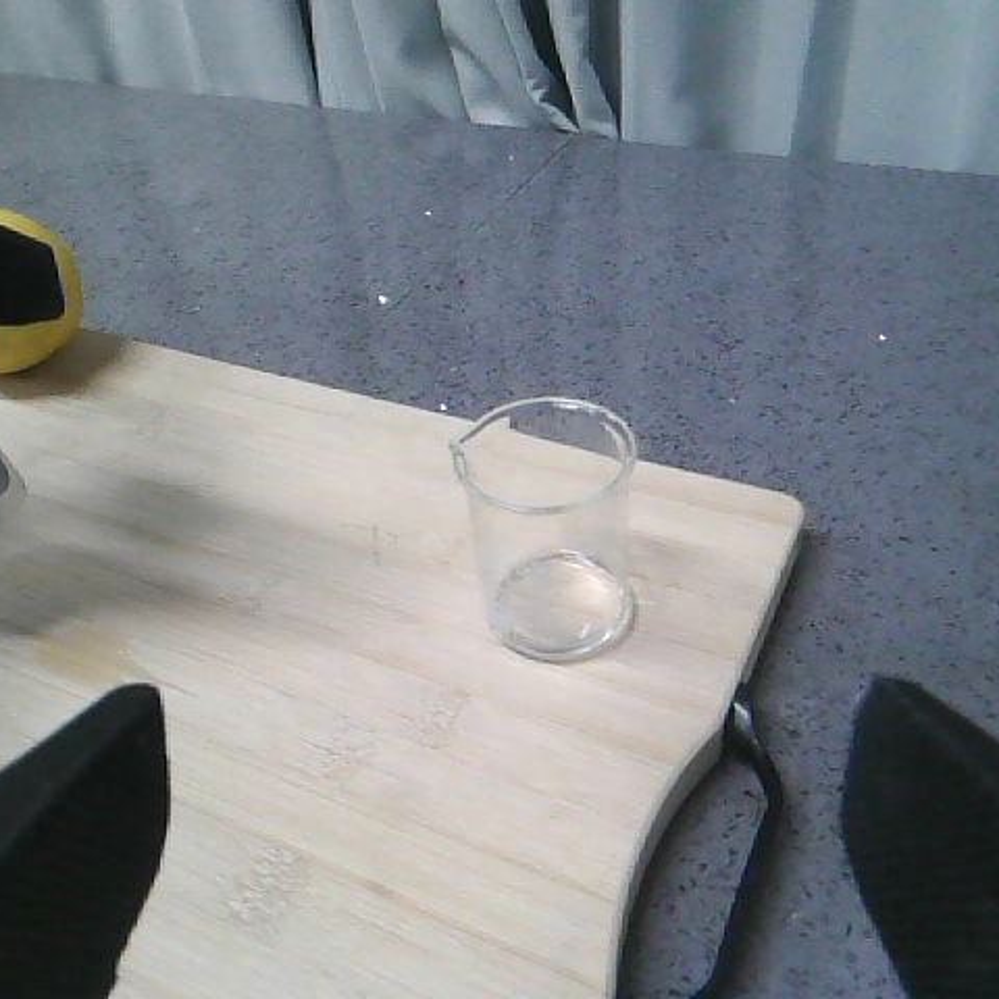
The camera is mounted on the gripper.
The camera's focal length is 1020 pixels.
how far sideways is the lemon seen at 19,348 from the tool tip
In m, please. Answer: left by 0.195
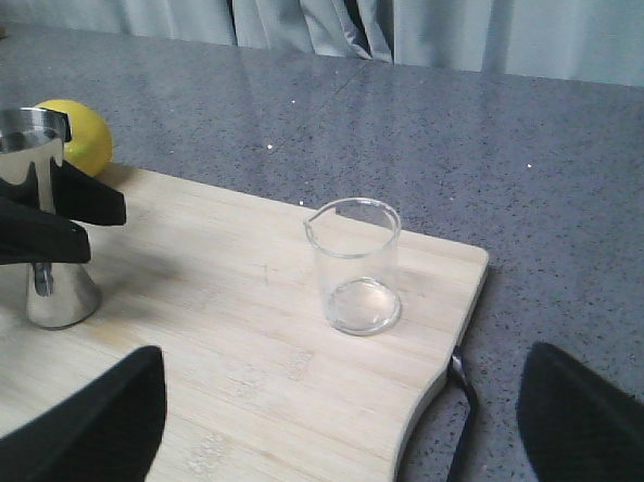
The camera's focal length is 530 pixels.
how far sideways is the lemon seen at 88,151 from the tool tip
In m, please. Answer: left by 0.192
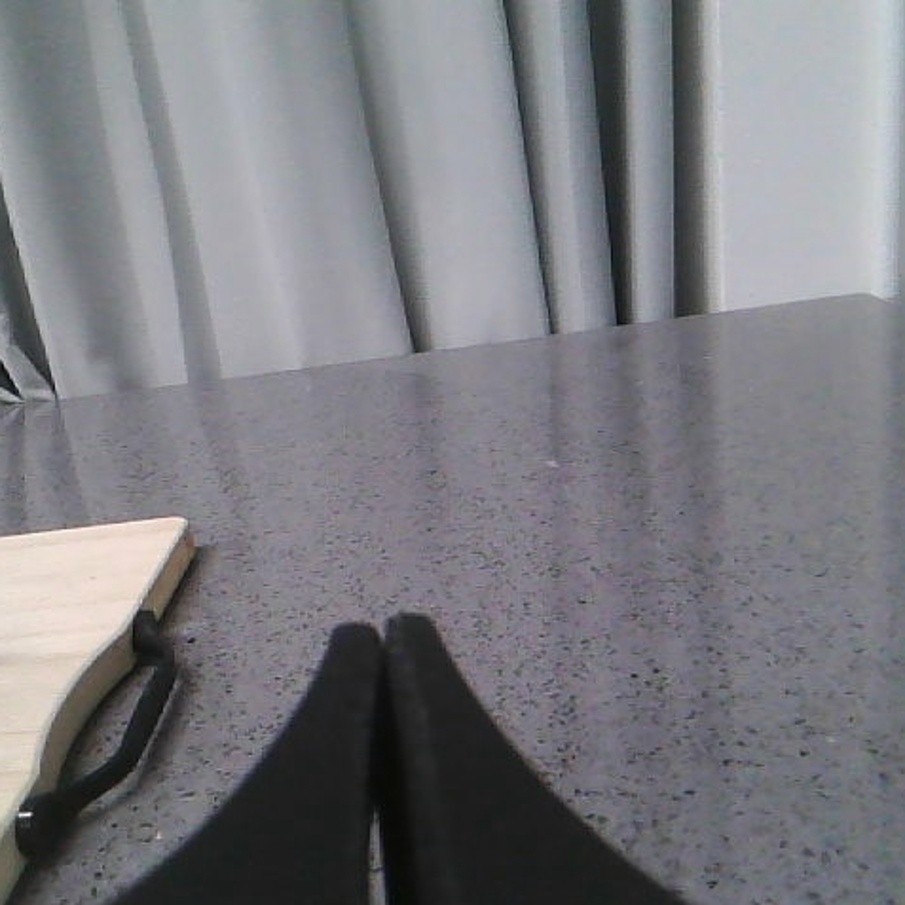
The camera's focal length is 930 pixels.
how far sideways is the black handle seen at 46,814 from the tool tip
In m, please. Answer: left by 0.092
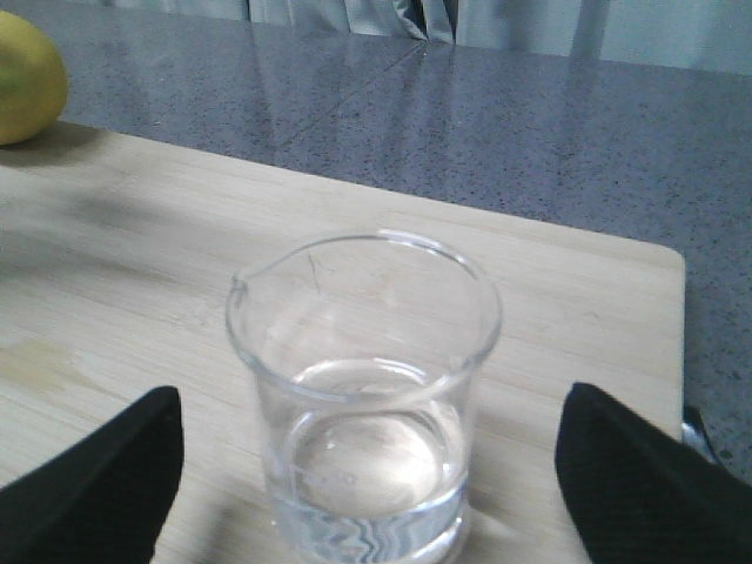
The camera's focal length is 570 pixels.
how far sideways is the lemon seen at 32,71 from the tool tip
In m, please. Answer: left by 0.163
